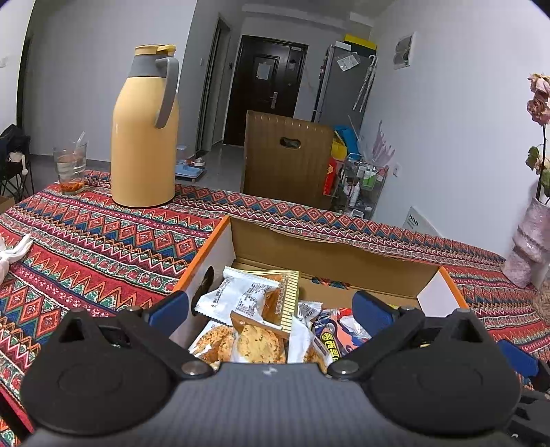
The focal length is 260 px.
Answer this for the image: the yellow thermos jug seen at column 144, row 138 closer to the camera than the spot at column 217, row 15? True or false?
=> true
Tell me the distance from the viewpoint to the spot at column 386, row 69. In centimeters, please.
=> Roughly 200.1 cm from the viewpoint.
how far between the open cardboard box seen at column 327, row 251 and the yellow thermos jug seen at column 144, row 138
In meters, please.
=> Just about 0.353 m.
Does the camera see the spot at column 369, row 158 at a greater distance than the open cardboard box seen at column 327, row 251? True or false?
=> true
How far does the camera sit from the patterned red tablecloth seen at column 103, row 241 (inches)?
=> Somewhere near 13.2 in.
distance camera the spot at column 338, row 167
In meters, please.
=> About 2.025 m.
